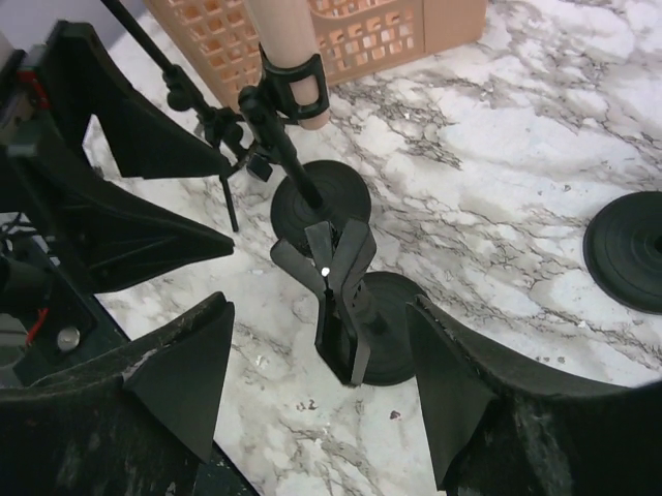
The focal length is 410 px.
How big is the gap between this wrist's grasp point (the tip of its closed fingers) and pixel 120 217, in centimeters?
12.4

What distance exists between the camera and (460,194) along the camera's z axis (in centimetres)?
42.1

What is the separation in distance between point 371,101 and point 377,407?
13.36 inches

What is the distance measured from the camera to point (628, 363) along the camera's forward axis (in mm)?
341

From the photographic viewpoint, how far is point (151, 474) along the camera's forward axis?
84 mm

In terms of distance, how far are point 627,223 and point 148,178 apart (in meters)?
0.404

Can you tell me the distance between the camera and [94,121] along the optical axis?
58.0cm

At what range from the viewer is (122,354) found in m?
0.091

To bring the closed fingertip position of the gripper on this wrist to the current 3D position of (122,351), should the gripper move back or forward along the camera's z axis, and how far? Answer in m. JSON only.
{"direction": "back", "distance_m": 0.057}

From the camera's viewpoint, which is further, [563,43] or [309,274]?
[563,43]

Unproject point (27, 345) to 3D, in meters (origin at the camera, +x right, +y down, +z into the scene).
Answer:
(-0.367, 0.113, 0.479)

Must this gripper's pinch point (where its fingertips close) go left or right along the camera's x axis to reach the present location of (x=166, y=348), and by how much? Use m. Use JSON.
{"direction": "left", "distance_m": 0.033}

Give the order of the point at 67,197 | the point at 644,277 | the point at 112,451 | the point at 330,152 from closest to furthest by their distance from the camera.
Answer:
the point at 112,451 < the point at 67,197 < the point at 644,277 < the point at 330,152

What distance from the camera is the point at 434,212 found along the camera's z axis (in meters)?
0.421

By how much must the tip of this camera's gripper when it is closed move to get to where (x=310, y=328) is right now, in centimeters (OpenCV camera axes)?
(-1.8, 5.9, 26.6)

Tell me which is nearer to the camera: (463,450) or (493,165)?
(463,450)

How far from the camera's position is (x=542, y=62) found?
444 millimetres

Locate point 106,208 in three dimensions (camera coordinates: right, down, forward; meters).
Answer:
(-0.109, -0.021, 0.193)

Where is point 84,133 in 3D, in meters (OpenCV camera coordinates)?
(-0.146, -0.069, 0.235)

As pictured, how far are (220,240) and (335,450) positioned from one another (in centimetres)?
24.3

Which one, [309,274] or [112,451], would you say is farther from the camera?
[309,274]

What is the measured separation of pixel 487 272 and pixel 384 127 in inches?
7.90

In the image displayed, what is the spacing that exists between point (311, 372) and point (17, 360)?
1.204 feet

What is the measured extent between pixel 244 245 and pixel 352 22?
0.265m

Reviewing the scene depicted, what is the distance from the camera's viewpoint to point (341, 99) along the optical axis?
19.32 inches

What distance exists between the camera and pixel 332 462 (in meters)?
0.372

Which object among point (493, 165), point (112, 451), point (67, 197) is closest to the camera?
point (112, 451)
